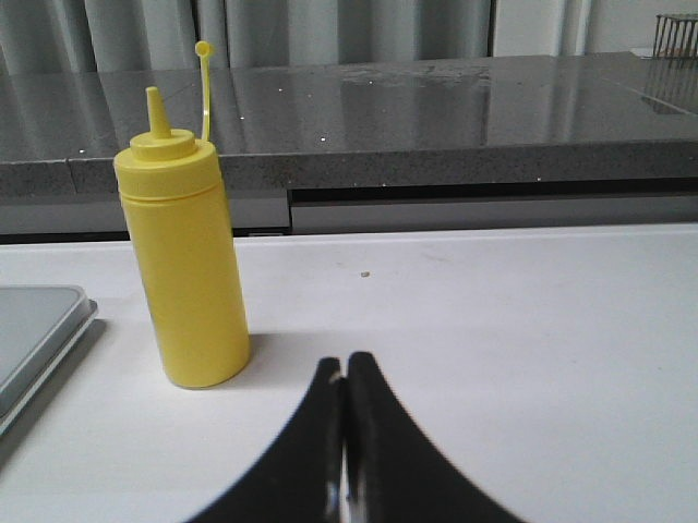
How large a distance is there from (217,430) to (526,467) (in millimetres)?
184

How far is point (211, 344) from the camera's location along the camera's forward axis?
35.5 cm

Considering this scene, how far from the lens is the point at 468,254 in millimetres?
521

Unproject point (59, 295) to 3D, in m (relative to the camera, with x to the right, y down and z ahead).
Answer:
(-0.231, 0.036, 0.424)

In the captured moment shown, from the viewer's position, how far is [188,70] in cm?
102.6

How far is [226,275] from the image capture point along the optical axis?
346 millimetres

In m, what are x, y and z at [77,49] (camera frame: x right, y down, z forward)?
(-0.528, -0.385, 1.034)

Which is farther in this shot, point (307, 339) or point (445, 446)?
point (307, 339)

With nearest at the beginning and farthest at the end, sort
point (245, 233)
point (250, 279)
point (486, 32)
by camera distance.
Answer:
1. point (250, 279)
2. point (245, 233)
3. point (486, 32)

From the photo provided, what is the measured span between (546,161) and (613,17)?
0.67 metres

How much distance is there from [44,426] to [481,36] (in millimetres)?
967

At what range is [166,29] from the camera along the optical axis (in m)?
1.02

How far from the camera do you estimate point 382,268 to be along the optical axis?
50.6cm

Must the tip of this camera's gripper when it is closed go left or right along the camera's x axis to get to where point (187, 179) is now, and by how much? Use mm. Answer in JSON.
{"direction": "left", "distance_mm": 95}

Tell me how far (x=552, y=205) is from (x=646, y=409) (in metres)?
0.28

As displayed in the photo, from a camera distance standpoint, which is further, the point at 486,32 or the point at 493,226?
the point at 486,32

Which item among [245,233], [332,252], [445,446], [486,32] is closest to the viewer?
[445,446]

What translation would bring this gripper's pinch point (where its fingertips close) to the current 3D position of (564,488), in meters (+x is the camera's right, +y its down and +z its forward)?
(0.111, 0.095, 0.168)

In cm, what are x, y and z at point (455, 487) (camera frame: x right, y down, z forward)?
(1.3, 3.0, 6.8)

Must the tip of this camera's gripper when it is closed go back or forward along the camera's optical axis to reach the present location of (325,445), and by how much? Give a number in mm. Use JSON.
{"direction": "back", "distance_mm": 39}

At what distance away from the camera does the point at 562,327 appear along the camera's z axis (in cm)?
41.0

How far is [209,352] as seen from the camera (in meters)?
0.36

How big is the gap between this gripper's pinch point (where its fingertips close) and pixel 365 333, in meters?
0.30

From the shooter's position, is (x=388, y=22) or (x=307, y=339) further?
(x=388, y=22)

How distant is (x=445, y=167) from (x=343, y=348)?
22.8cm

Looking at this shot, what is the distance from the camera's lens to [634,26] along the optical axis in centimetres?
101.5

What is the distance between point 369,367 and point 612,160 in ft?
1.64
